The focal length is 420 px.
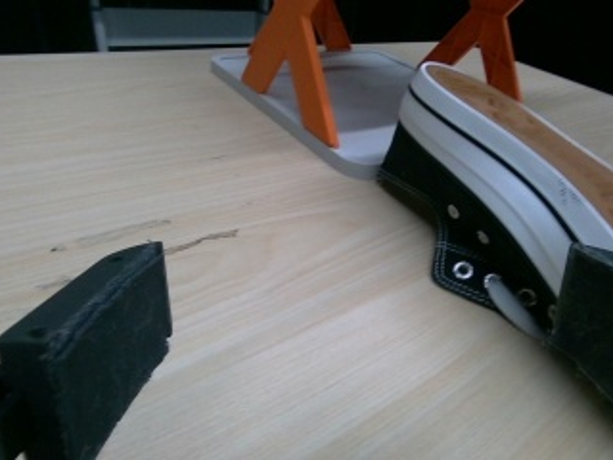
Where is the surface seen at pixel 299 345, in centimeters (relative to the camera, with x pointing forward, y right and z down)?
(17.2, -0.3, 4.8)

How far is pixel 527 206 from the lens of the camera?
17.3 cm

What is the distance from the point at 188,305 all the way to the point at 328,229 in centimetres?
9.0

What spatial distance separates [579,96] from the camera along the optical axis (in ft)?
1.72

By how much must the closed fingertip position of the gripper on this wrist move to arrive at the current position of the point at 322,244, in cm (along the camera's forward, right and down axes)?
(11.3, -0.6, 0.0)

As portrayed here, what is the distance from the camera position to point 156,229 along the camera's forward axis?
0.22 metres

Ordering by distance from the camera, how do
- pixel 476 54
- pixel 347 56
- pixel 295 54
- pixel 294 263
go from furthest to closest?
pixel 476 54
pixel 347 56
pixel 295 54
pixel 294 263

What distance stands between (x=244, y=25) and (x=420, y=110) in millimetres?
2009

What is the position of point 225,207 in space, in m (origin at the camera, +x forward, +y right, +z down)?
(0.244, -0.047, -0.013)

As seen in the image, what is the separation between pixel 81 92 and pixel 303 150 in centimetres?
19.8

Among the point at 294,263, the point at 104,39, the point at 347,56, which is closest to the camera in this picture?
the point at 294,263

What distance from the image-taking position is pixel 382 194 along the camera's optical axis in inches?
10.77

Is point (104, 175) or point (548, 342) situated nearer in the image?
point (548, 342)

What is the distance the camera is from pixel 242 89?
383mm

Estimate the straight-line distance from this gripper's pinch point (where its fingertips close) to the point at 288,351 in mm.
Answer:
74

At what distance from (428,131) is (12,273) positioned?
20.8 cm

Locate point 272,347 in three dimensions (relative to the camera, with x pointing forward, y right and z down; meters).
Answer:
(0.170, -0.013, 0.048)

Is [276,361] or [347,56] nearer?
[276,361]

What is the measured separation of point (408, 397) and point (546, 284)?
0.251ft

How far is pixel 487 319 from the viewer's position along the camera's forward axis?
19.3 cm

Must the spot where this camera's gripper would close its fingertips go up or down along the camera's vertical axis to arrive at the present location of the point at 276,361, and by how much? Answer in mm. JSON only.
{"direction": "down", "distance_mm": 45}

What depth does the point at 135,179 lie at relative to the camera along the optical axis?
25.9 centimetres

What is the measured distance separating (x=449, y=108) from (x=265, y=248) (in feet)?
0.39

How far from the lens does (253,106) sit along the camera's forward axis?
0.37 meters

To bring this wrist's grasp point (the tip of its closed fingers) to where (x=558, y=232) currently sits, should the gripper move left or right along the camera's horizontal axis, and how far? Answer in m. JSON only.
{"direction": "right", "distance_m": 0.087}

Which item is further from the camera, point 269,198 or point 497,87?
point 497,87

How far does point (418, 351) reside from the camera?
0.574 ft
